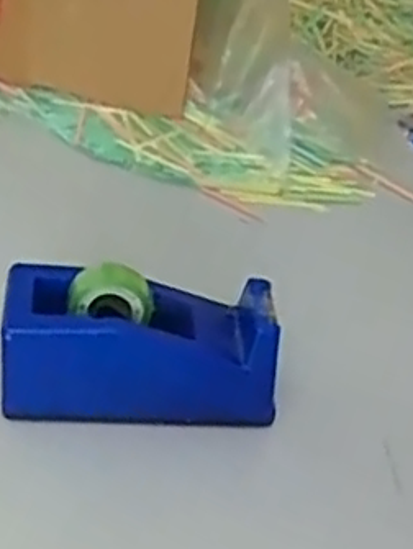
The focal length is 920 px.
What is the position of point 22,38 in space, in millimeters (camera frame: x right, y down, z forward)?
(-149, -191, 737)

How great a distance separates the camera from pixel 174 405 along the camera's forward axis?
19.63 inches

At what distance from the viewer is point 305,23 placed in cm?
85.0

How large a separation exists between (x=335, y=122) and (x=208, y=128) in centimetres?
9.7

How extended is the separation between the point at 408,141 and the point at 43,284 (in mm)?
392

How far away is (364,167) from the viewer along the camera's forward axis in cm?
72.6

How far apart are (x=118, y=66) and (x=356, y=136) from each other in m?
0.196

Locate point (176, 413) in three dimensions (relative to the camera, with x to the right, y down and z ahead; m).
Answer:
(-0.017, 0.076, 0.502)

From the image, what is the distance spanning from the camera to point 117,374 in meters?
0.483

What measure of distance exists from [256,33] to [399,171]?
15.4 cm

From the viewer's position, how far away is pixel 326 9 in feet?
2.846

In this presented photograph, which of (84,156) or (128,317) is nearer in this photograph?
(128,317)

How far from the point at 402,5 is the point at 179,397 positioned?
23.56 inches

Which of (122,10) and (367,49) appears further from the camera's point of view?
(367,49)

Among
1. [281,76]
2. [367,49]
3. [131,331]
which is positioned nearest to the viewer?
[131,331]

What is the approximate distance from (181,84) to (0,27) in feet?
0.504

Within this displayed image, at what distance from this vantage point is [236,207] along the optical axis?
2.260 feet

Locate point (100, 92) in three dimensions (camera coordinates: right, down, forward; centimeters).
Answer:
(-8.7, -15.0, 75.6)

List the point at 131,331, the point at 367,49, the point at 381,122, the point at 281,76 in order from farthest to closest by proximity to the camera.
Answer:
the point at 367,49, the point at 381,122, the point at 281,76, the point at 131,331

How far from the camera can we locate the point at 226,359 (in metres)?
0.492

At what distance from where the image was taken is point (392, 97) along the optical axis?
31.70 inches

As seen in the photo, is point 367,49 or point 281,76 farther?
point 367,49

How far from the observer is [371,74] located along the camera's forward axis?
846 millimetres
